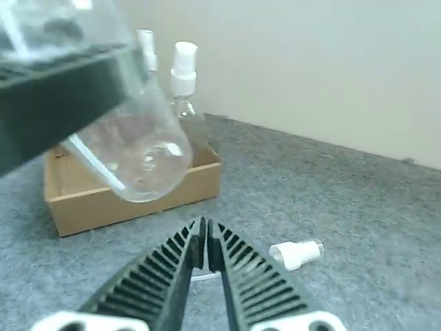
- more distant of the box at (141, 211) / point (238, 133): Point (238, 133)
- the box at (141, 211) distance from point (86, 278): 7.3 centimetres
- depth reading for point (354, 48): 37.3 centimetres
- point (175, 266) depth from viewpoint: 9.7 centimetres
- point (66, 227) observed depth: 26.1 centimetres
- measured depth of point (220, 316): 21.4 centimetres
- point (360, 144) to point (86, 278) depth separation: 18.8 centimetres
